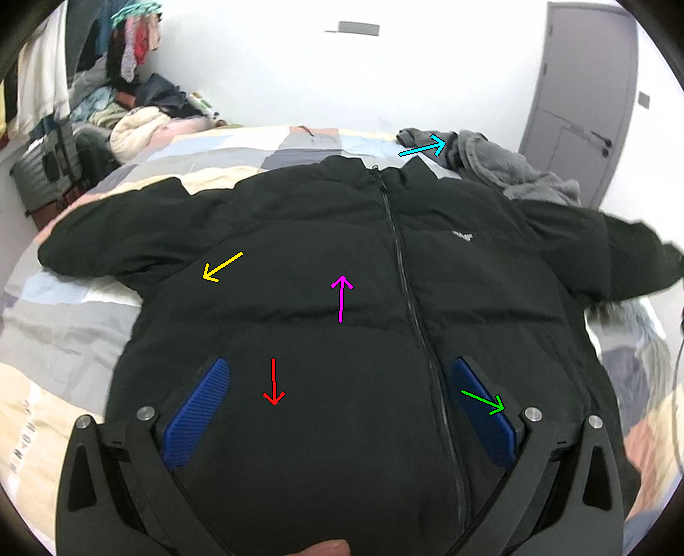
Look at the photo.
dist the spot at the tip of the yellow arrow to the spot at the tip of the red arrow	0.15 metres
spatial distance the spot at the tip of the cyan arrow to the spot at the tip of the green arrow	0.74 metres
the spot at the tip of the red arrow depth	0.16 metres
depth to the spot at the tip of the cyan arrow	0.62 metres
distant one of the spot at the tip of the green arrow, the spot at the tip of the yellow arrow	the spot at the tip of the yellow arrow
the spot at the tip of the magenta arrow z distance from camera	0.26 metres
